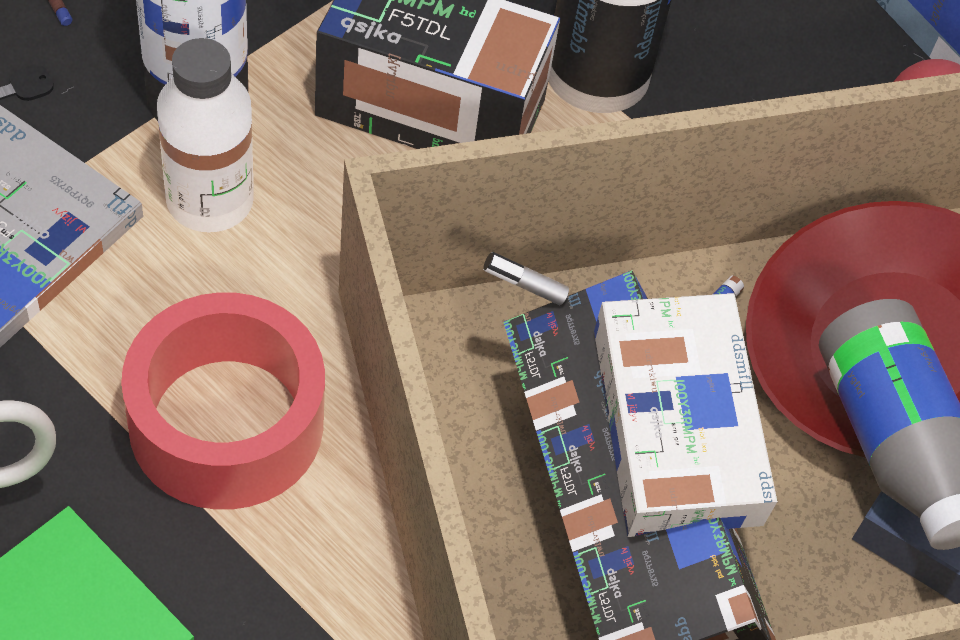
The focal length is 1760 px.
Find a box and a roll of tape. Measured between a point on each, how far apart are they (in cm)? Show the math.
Box: pixel (433, 68), depth ≈ 97.7 cm
Roll of tape: pixel (215, 341), depth ≈ 93.1 cm
Offset in the image plane ≈ 18.9 cm
Depth offset = 97.7 - 93.1 = 4.6 cm
Straight-line distance = √(offset in the image plane² + depth offset²) = √(18.9² + 4.6²) = 19.5 cm
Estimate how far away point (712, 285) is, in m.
1.00
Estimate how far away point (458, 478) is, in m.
0.92
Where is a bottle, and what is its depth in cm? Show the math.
Pixel: (206, 139)
Edge pixels: (160, 137), (251, 132)
Size in the image = √((251 - 160)² + (137 - 132)²) = 91 px
Actual size ≈ 4.8 cm
Depth = focal length × actual size / size in the image = 1760 × 4.8 / 91 = 92.8 cm
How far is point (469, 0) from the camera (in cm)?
100.6
